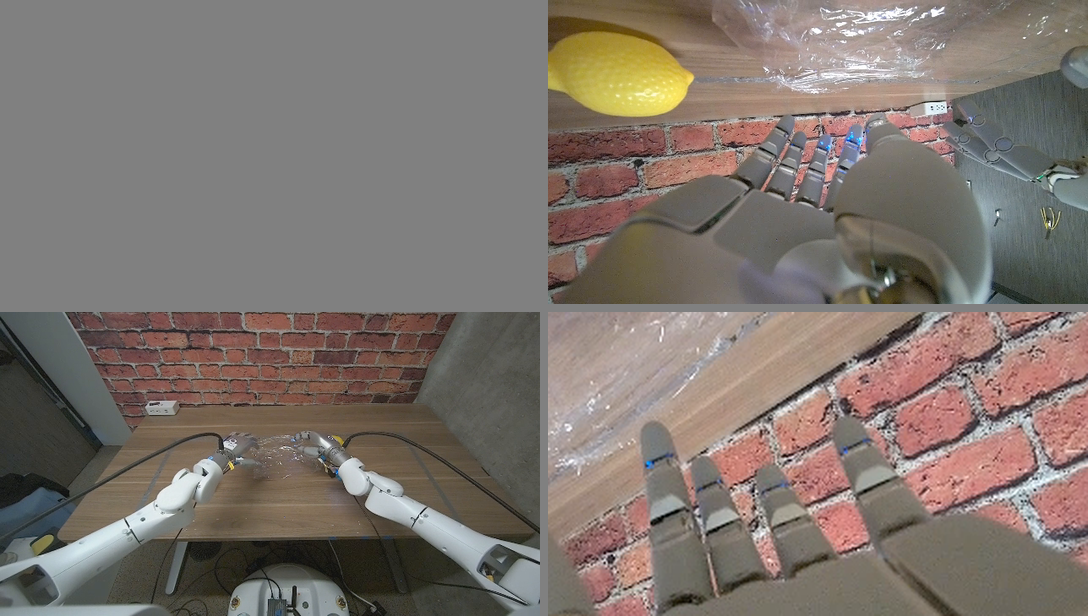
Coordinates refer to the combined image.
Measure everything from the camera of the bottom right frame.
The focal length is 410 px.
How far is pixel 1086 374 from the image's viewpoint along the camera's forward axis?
553 millimetres

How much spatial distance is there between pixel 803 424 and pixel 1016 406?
236 millimetres

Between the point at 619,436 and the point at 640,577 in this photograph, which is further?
the point at 640,577

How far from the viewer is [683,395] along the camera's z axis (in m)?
0.38

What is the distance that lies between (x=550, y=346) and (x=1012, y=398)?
50.3cm

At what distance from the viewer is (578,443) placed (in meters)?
0.33

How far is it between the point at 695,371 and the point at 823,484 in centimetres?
29.9

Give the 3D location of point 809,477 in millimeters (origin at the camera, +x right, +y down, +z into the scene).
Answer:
(-17, 17, 603)

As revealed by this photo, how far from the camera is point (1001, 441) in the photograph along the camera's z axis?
56.8 cm

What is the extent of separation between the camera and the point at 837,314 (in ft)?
1.38

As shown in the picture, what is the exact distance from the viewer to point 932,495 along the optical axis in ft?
1.90

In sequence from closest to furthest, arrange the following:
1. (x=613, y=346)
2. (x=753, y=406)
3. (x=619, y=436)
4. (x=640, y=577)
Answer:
(x=613, y=346) → (x=619, y=436) → (x=753, y=406) → (x=640, y=577)

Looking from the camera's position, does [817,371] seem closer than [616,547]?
Yes

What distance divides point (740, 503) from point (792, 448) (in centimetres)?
10.8

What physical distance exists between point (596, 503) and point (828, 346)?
395mm

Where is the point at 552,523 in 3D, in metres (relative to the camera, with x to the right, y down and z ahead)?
(-0.405, 0.084, 0.554)

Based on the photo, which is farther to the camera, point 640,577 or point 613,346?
point 640,577

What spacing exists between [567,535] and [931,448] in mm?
605

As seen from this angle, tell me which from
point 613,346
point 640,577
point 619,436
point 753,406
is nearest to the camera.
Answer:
point 613,346

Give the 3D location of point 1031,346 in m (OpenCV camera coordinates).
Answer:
(0.219, -0.117, 0.562)

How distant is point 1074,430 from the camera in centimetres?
55.7

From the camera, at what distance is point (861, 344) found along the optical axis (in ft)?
1.82

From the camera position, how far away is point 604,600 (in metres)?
0.67
